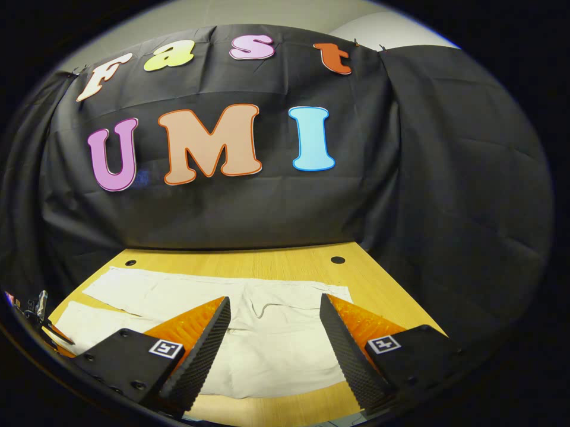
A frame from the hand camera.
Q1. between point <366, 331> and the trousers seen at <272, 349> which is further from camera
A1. The farther one is the trousers seen at <272, 349>.

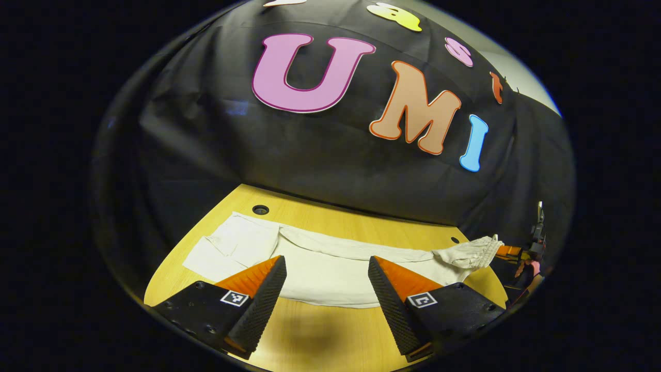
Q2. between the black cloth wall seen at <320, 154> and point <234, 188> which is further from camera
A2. The farther one is point <234, 188>.

